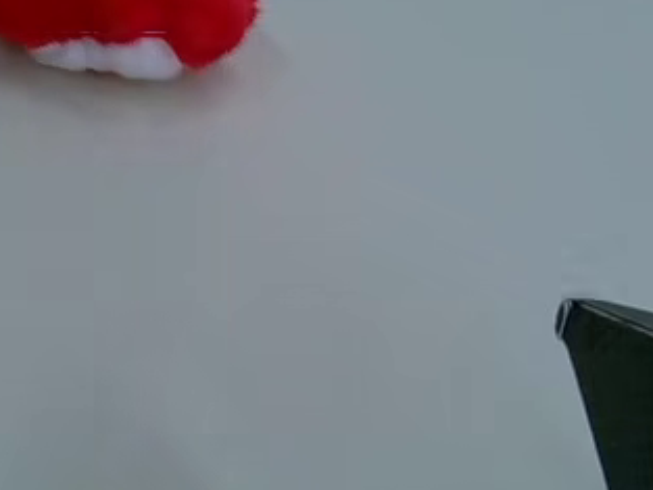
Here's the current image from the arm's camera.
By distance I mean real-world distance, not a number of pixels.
**Question:** What is the direct line distance between point (40,23) and point (76,174)?
**Answer:** 4.0 centimetres.

**Question:** So how far away from us is point (40,23) in this picture?
**Answer:** 20.3 centimetres.

**Question:** Please determine how far apart point (606,309) and point (624,482) are.
**Answer:** 1.9 centimetres.

**Question:** closest to cam between point (117,86) and point (606,309)?
**Answer:** Point (606,309).

